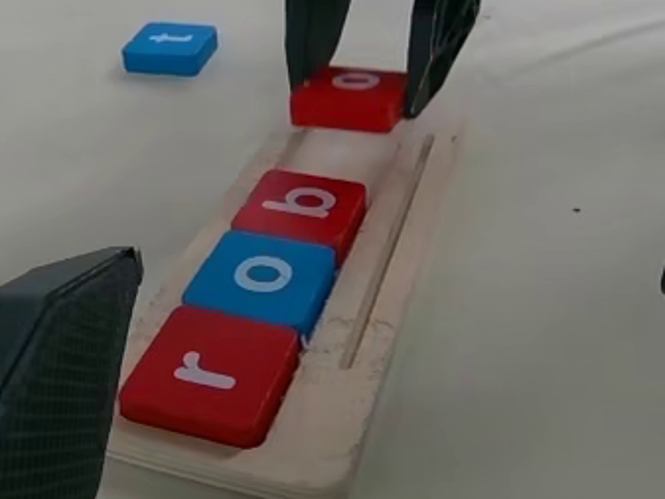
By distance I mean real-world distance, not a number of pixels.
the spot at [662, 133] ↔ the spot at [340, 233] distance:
14.1 cm
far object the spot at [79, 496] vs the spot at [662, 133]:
the spot at [662, 133]
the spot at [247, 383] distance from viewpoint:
16.8 cm
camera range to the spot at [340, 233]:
20.8 cm
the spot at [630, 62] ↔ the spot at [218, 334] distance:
23.7 cm
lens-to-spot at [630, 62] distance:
32.9 cm
